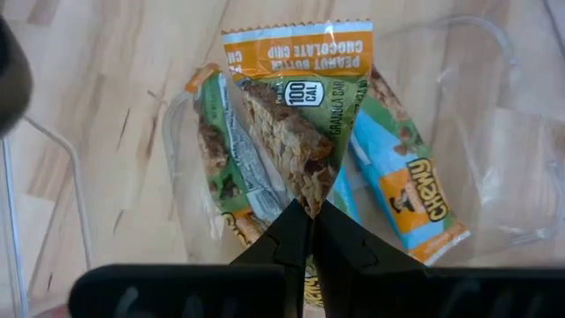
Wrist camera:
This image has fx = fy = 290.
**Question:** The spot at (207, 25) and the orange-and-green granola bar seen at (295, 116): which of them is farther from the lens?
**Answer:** the spot at (207, 25)

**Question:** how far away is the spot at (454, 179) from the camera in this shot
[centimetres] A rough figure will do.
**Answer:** 17 centimetres

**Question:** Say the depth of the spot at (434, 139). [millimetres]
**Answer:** 174 millimetres

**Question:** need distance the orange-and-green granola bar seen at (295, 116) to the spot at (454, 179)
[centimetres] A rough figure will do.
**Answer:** 13 centimetres

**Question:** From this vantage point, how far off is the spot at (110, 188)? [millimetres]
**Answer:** 187 millimetres

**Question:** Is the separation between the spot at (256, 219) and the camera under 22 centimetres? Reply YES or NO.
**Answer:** YES

